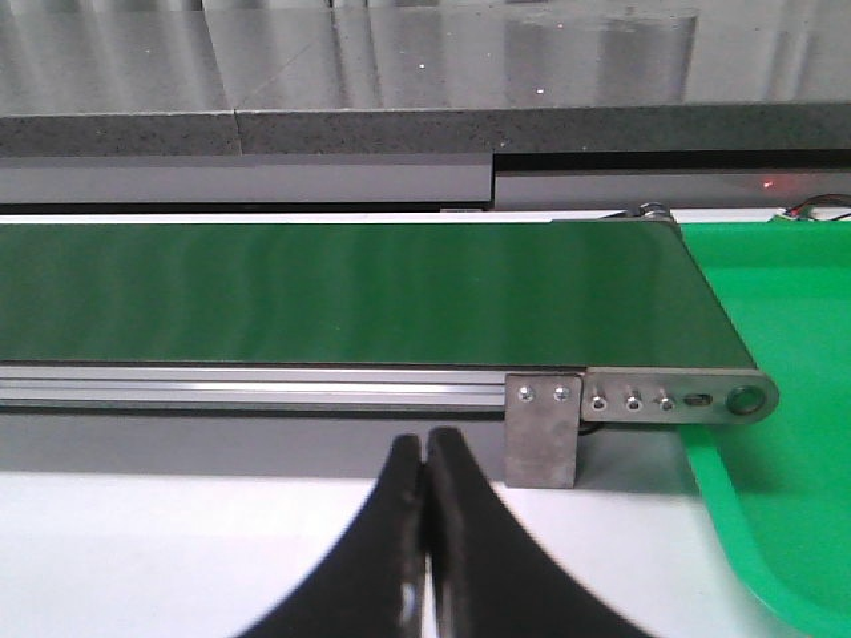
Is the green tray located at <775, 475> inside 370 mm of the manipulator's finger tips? yep
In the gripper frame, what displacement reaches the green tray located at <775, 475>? right 167 mm, down 118 mm and forward 173 mm
